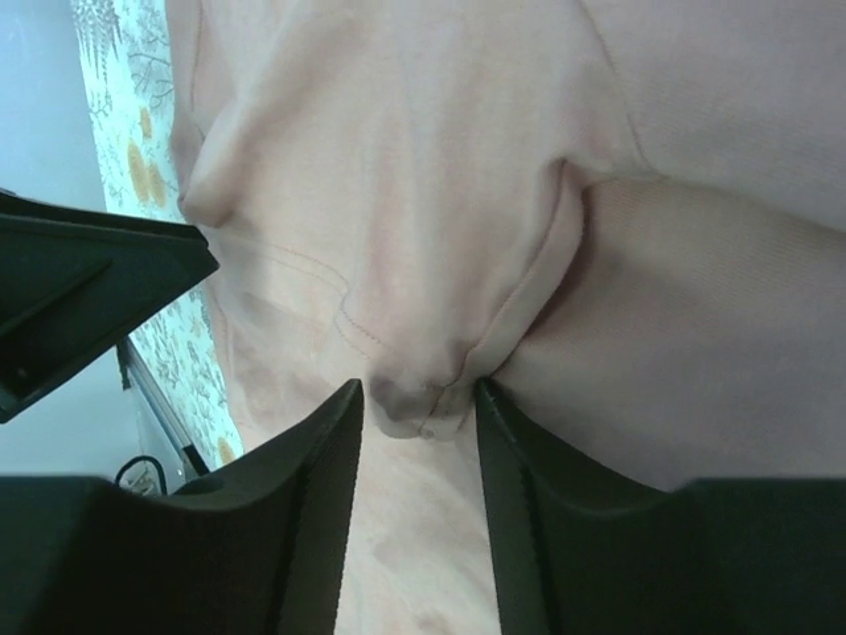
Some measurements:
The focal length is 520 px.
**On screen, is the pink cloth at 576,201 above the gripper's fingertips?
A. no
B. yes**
B.

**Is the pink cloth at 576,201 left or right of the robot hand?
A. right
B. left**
A.

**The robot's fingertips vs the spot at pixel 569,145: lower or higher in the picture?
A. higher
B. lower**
B.

